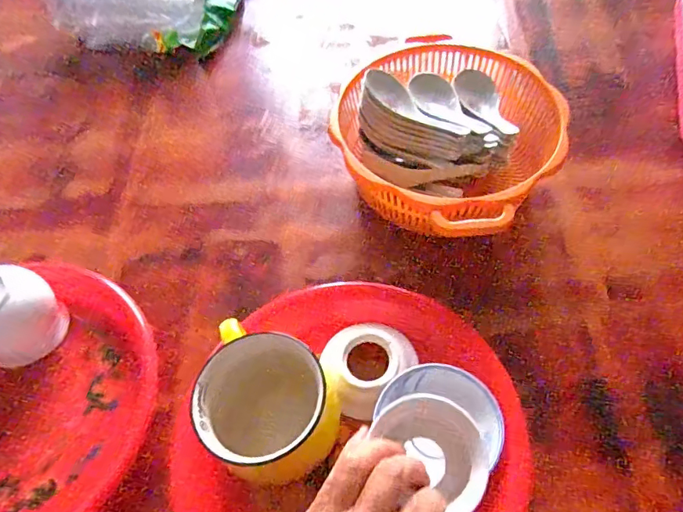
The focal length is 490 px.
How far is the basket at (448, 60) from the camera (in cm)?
48.7
